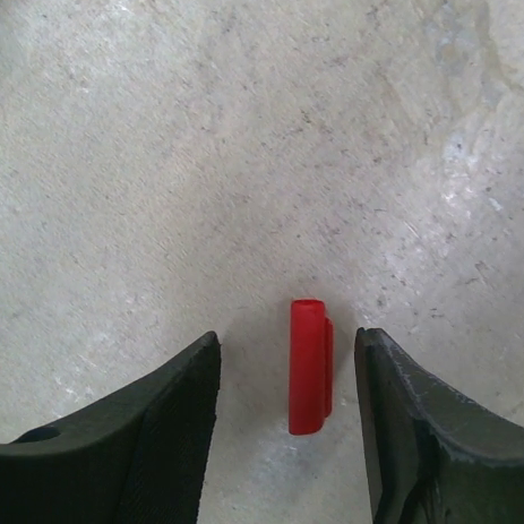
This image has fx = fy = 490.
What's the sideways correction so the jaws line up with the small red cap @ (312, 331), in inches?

0.2 in right

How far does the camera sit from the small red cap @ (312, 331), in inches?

approximately 6.0 in

